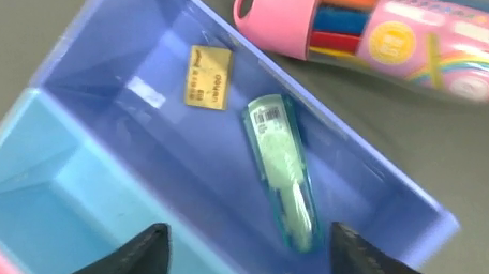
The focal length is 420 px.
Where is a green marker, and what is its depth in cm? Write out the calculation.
Location: (281, 173)
Endpoints: (262, 97), (305, 252)
Size in pixels = √((305 - 262)² + (252 - 97)²) = 161 px
Real size ≈ 8.6 cm
Distance from the camera = focal length × real size / size in pixels = 420 × 8.6 / 161 = 22.4 cm
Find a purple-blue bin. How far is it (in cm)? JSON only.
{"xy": [138, 50], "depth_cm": 22.8}
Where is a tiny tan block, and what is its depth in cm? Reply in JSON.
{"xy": [208, 91], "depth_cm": 22.4}
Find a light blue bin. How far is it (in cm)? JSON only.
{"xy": [100, 211], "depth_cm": 25.8}
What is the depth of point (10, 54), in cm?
26.2
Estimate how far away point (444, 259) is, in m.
0.224
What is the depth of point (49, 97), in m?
0.182
